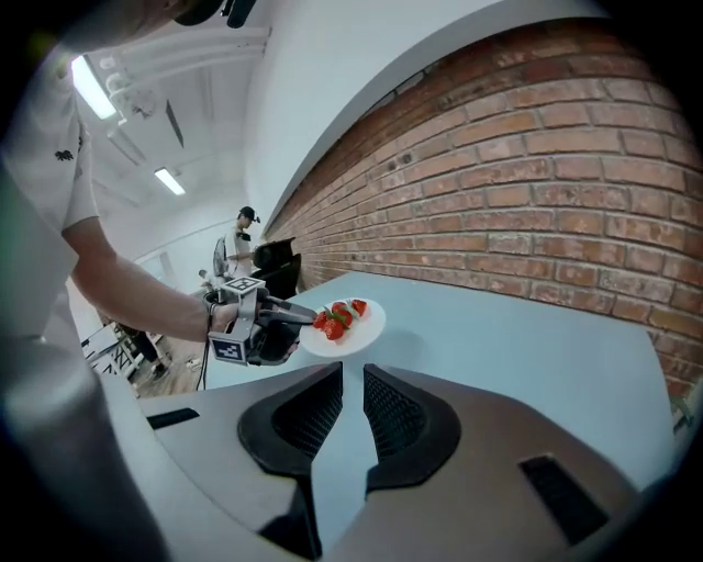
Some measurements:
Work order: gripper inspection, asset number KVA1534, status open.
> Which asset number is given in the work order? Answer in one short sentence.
The asset number is KVA1534.
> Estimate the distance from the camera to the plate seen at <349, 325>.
0.294 meters
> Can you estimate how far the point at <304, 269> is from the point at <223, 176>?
3.545 meters
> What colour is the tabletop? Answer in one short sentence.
The tabletop is light blue.
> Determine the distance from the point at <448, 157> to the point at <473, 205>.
0.153 meters
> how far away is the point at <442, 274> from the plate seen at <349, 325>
0.398 meters
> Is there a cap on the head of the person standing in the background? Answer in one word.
Yes
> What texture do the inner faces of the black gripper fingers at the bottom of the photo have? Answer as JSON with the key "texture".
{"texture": "ridged"}
